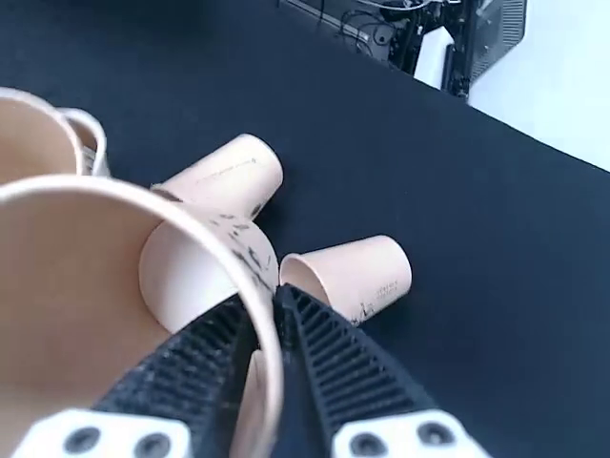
Prompt: Tell me the distance from the camera to the surface at x=237, y=160.
Response: Estimated at 31.8 cm.

Prompt: Tell me the distance from the camera to the surface at x=102, y=20.
Response: Estimated at 38.8 cm.

Prompt: Tell me the distance from the camera to the surface at x=599, y=372.
Response: Estimated at 42.4 cm.

Prompt: Tell me the distance from the camera to the surface at x=207, y=14.
Response: Estimated at 41.9 cm.

